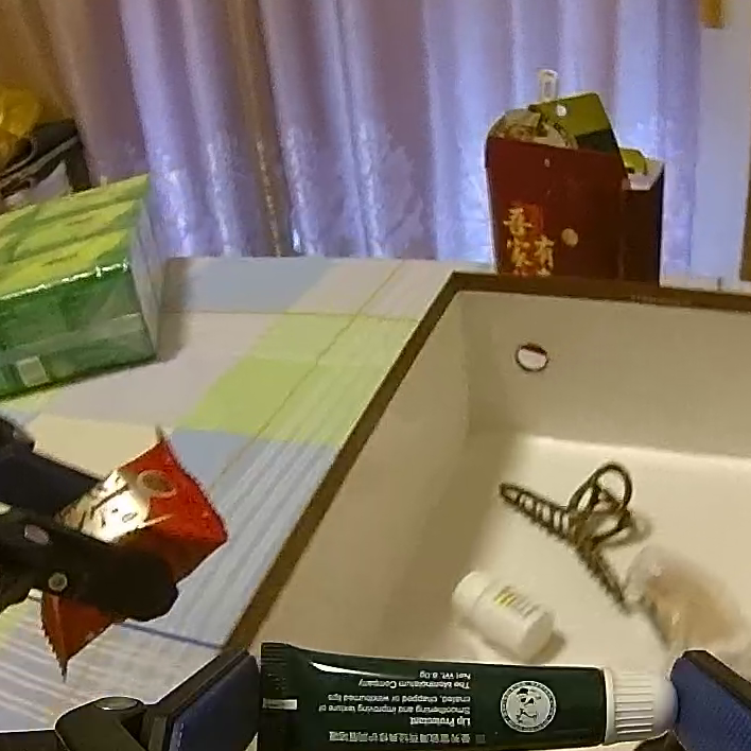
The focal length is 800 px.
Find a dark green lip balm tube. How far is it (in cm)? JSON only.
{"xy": [438, 702], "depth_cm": 13.5}
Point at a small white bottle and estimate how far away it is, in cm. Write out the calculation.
Pixel: (504, 610)
Edges: (456, 585), (546, 644)
Apparent size = √((546 − 456)² + (644 − 585)²) = 108 px
Real size ≈ 5.2 cm
Depth = focal length × real size / apparent size = 800 × 5.2 / 108 = 38.5 cm
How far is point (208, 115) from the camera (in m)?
1.47
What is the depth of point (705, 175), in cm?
135.0
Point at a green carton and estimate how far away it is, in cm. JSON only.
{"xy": [30, 302], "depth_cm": 56.7}
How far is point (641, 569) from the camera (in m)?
0.38
